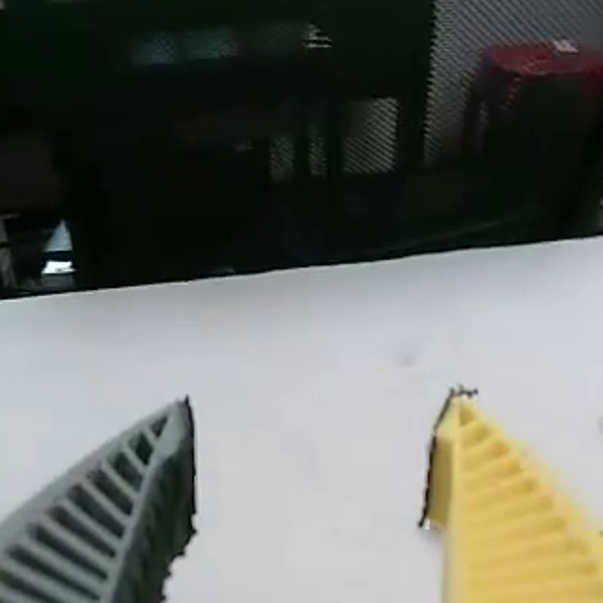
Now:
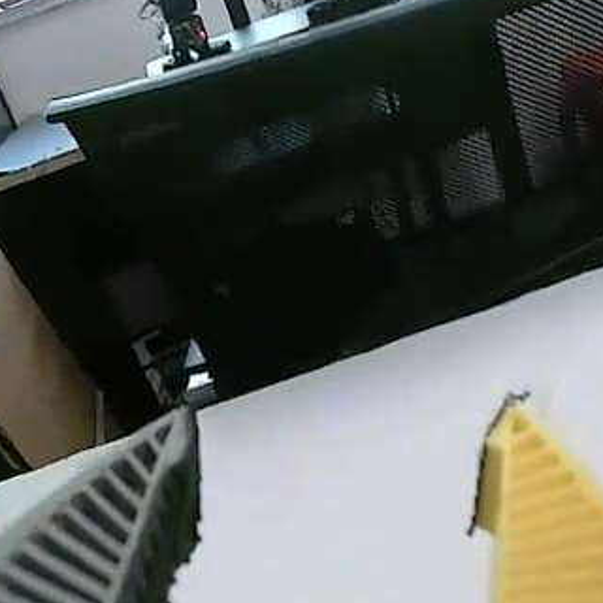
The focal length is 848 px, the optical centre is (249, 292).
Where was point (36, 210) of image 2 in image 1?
out of view
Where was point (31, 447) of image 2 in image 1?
out of view
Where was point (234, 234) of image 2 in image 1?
[131, 126]
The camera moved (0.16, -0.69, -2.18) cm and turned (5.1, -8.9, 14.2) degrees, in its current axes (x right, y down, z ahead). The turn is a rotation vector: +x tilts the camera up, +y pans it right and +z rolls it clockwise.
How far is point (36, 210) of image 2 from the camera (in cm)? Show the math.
Same point in image 1: out of view, so can't triangulate
Depth by eye ≈ 145.1 cm
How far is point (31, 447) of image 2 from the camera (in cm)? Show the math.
Same point in image 1: out of view, so can't triangulate
Depth by eye ≈ 113.7 cm
